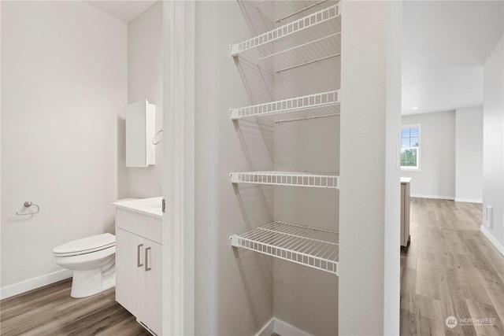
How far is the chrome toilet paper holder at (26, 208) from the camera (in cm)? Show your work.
Edge pixels: (16, 211), (39, 210)
Actual span ~ 21.1 cm
Span in pixels = sqrt((39 - 16)**2 + (211 - 210)**2) = 23 px
Focal length ~ 250 px
Depth = focal length * actual span / span in pixels = 250 * 21.1 / 23 = 229.3 cm
